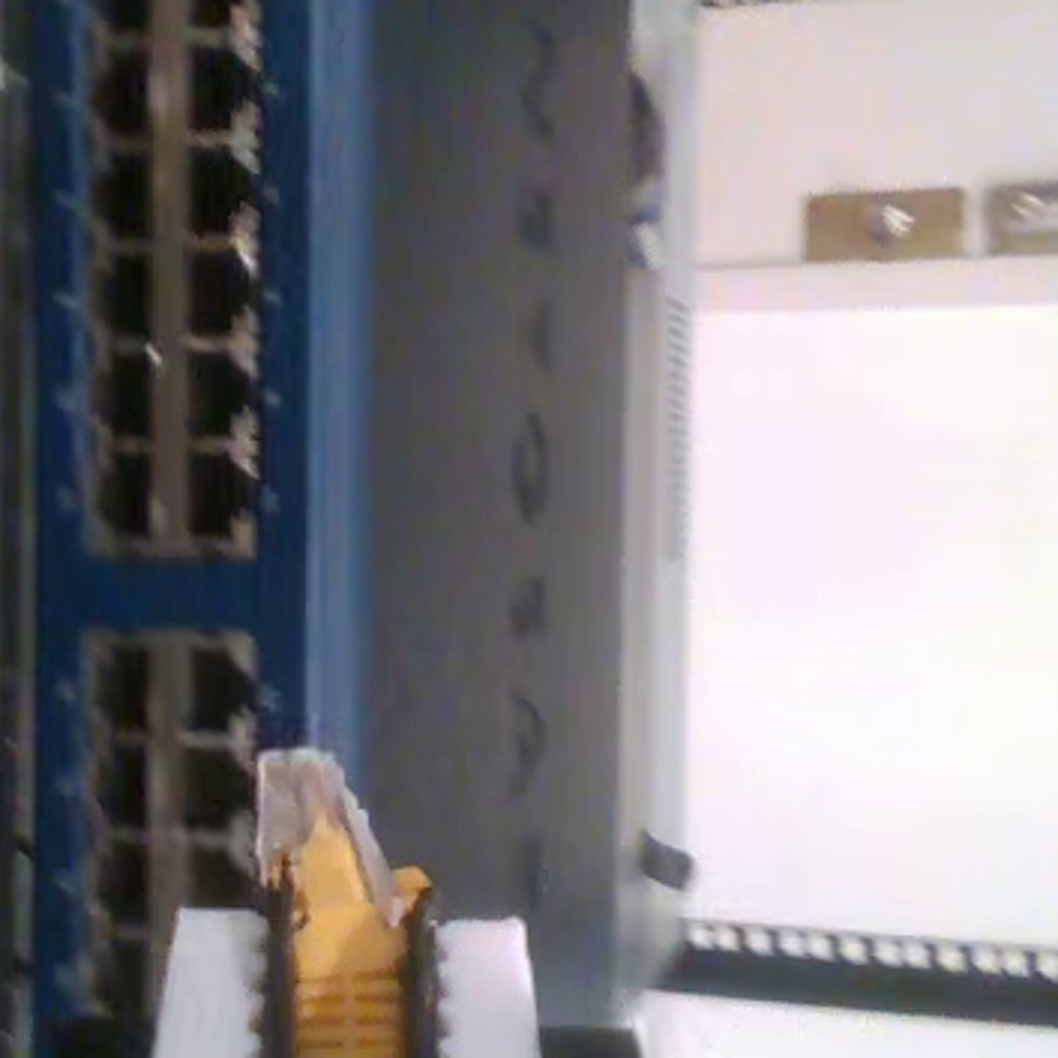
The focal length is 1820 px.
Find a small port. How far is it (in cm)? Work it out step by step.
Location: (220, 73)
Opposite edges: (223, 46), (223, 130)
Apparent size = 130 - 46 = 84 px
Physical size ~ 1.1 cm
Depth = focal length * physical size / apparent size = 1820 * 1.1 / 84 = 23.8 cm
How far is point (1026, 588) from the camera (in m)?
1.584
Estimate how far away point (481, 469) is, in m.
0.335
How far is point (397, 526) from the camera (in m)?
0.285
